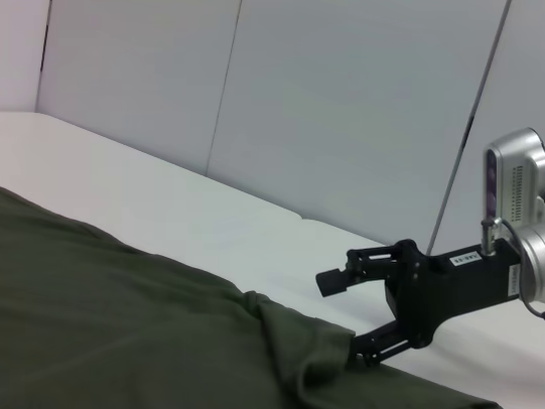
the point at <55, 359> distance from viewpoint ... 42.3 cm
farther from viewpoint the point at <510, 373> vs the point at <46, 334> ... The point at <510, 373>
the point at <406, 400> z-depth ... 46.0 cm
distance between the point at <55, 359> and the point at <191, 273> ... 19.1 cm
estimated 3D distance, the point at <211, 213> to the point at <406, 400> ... 42.6 cm
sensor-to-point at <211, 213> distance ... 82.2 cm
